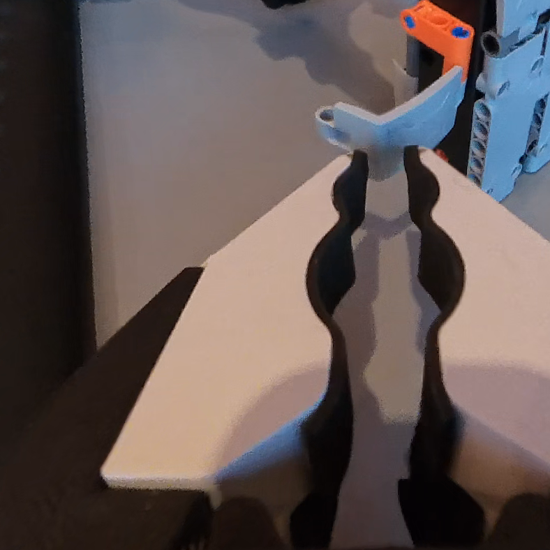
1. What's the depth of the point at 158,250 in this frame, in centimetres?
22.1
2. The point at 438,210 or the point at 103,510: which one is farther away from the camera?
point at 438,210
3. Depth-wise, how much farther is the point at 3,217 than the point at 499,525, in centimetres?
15.6
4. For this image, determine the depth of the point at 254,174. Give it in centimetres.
23.3
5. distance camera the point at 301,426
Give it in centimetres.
7.3
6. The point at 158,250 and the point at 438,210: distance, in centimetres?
13.8
